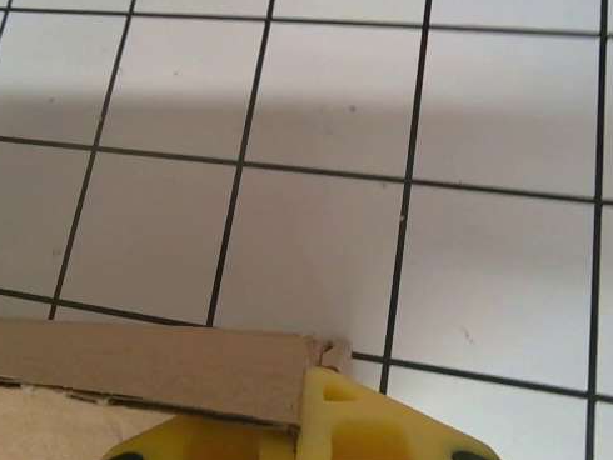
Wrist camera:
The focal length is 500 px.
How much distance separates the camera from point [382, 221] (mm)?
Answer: 280 mm
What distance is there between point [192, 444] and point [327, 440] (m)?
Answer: 0.02 m
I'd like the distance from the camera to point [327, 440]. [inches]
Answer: 3 in
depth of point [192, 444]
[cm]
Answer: 7 cm
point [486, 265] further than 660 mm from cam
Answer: No
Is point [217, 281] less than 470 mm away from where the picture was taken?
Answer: Yes
